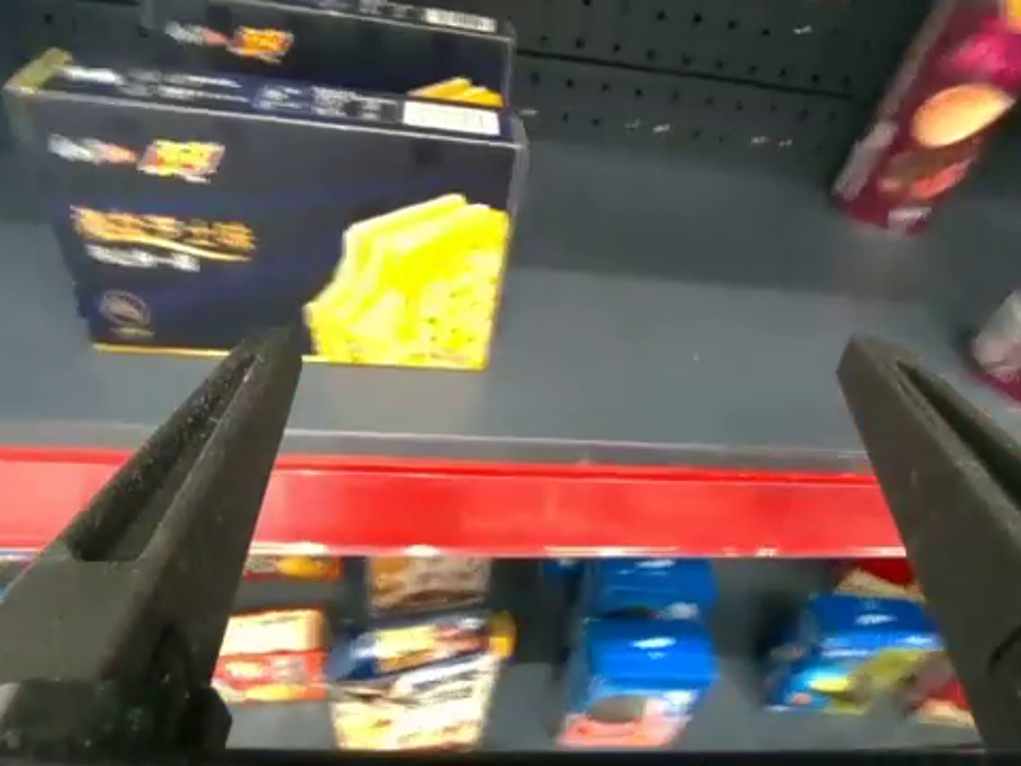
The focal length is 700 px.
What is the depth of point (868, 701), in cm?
64.0
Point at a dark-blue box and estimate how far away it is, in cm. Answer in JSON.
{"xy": [292, 224], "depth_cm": 25.1}
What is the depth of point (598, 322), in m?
0.347
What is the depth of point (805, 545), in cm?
32.1
